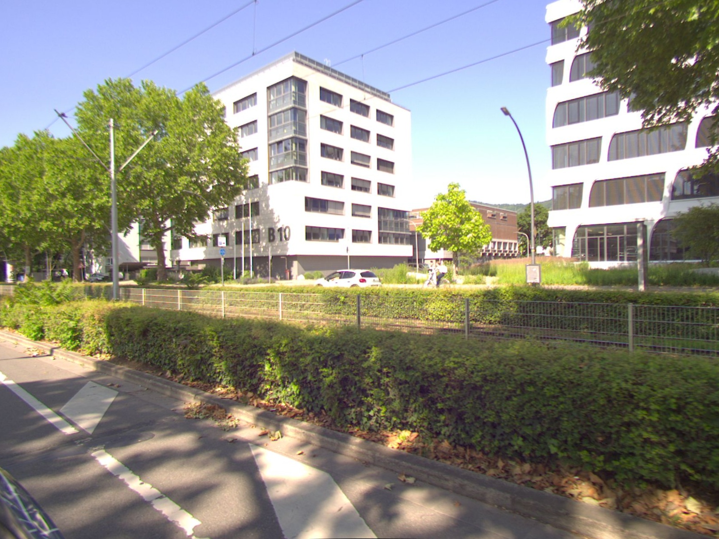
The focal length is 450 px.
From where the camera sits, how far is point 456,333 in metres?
10.1

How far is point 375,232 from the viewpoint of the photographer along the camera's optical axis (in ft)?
199

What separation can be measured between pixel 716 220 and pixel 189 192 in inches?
1700

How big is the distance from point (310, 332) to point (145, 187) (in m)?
43.7

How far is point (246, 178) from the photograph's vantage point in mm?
47167

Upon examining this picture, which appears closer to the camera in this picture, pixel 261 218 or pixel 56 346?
pixel 56 346

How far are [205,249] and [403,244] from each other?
28.3 meters

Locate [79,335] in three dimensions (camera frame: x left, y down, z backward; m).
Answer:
(5.45, 1.25, -8.87)

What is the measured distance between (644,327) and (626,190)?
31.6 metres

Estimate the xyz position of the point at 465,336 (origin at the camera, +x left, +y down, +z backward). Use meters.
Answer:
(-2.25, 1.37, -9.41)

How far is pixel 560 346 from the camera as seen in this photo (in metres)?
7.69

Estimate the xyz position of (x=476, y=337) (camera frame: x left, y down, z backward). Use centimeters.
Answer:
(-244, 136, -929)

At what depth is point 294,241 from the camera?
165ft

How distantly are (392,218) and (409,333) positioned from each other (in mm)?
55181

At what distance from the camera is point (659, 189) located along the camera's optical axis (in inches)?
1322

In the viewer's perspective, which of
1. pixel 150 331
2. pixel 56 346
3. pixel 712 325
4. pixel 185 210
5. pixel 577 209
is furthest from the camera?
pixel 185 210

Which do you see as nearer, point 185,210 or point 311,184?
point 185,210

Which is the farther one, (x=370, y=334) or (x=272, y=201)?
(x=272, y=201)

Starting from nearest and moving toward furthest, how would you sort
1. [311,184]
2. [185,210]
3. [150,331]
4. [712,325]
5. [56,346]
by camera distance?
[150,331]
[712,325]
[56,346]
[185,210]
[311,184]

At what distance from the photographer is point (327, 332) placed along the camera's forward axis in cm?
1041

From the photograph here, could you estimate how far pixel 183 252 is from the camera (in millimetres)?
67595

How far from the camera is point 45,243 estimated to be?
7095cm

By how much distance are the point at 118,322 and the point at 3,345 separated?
5309mm
